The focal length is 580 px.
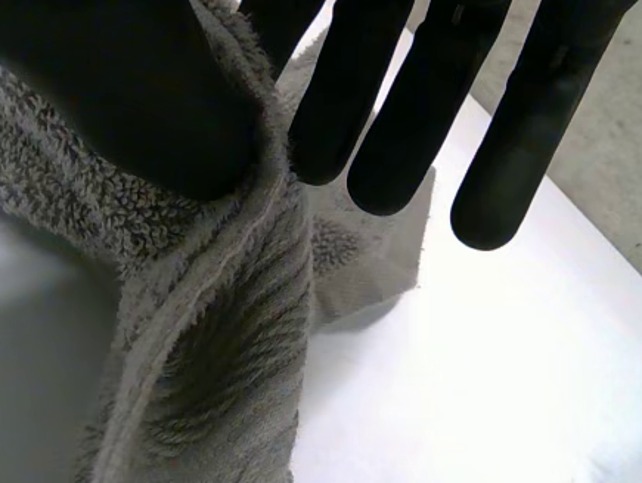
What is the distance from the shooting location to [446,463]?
0.224 metres

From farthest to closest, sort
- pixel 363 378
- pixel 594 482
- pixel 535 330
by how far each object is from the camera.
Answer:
1. pixel 535 330
2. pixel 594 482
3. pixel 363 378

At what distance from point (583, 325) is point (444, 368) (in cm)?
18.7

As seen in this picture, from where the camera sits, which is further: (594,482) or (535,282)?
(535,282)

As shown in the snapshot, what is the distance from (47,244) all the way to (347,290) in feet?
0.380

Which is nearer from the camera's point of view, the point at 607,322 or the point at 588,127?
the point at 607,322

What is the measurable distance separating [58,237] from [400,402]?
139mm

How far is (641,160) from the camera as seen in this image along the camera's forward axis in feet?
1.903

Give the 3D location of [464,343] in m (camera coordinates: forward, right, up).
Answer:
(0.287, 0.070, -0.050)

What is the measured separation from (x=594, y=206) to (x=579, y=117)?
0.094 metres

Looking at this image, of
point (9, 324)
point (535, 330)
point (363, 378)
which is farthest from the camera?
point (535, 330)

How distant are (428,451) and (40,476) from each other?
0.460 feet

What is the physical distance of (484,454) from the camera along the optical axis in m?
0.243

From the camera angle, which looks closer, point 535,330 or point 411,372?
point 411,372

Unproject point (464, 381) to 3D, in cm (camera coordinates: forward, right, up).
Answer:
(26.6, 6.5, -6.3)

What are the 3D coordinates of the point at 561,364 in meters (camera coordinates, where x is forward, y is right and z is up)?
(0.342, 0.140, -0.071)

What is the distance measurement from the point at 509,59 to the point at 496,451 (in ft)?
1.560

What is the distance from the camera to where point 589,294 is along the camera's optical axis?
45.6cm

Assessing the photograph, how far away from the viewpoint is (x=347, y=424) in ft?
0.669

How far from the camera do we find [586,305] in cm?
43.5

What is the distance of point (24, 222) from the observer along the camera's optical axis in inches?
6.63

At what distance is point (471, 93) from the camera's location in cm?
63.8

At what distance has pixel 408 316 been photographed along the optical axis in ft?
0.889
